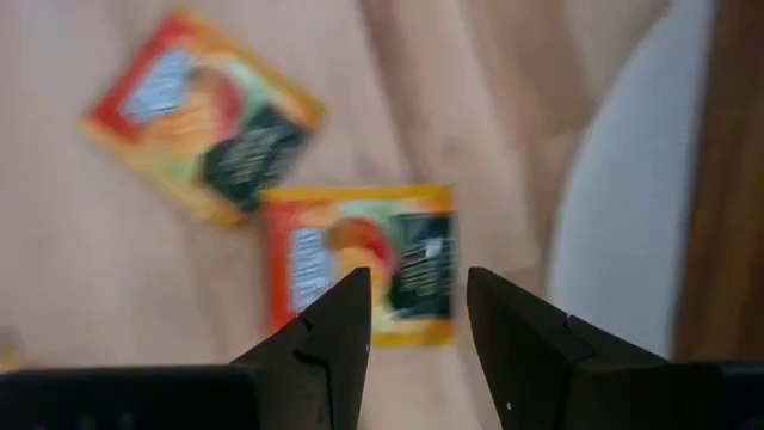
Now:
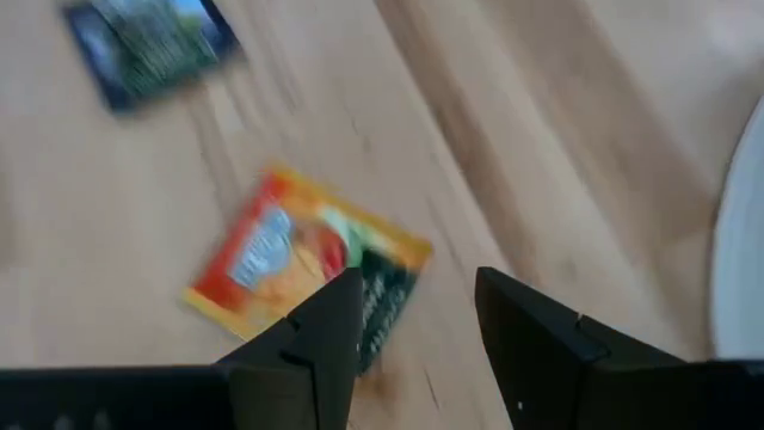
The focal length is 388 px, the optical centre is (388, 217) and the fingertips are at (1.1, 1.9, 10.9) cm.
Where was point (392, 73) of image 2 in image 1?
out of view
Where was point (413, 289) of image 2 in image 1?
[305, 147]
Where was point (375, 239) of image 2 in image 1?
[275, 95]
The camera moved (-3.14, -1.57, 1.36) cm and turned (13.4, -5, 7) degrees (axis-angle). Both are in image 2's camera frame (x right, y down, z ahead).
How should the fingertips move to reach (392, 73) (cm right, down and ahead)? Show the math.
Match in image 1: out of view, so can't triangulate
Estimated depth ≈ 18.1 cm
Right of the camera = (x - centre x) * depth / focal length = (392 - 388) * 18.1 / 388 = 0.2 cm
Down from the camera = (y - centre y) * depth / focal length = (73 - 217) * 18.1 / 388 = -6.7 cm
Offset = (right, down, depth) - fingertips = (0.2, -6.7, 18.1) - (1.1, 1.9, 10.9) = (-0.9, -8.6, 7.2) cm
If I closed now, would that point be between the fingertips? no
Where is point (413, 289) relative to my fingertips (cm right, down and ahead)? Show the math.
Match in image 1: (305, 147)
Lens distortion: small
Without the rotation = (305, 147) rotated by (-13.4, 5, -7) degrees = (338, 247)
Shift in x = 338 - 413 = -75 px
Pixels from centre = 338 - 388 = -50 px
Depth = (focal length * move right - pixels from centre * move ahead) / shift = (388 * (-3.14) - (-50) * 1.36) / (-75) = (-1218.32 - (-68)) / (-75) = -1150.32 / (-75) = 15.3 cm
Right of the camera = (x - centre x) * depth / focal length = (413 - 388) * 15.3 / 388 = 1.0 cm
Down from the camera = (y - centre y) * depth / focal length = (289 - 217) * 15.3 / 388 = 2.8 cm
Offset = (right, down, depth) - fingertips = (1.0, 2.8, 15.3) - (1.1, 1.9, 10.9) = (-0.1, 0.9, 4.4) cm
If I closed now, would that point be between the fingertips? no
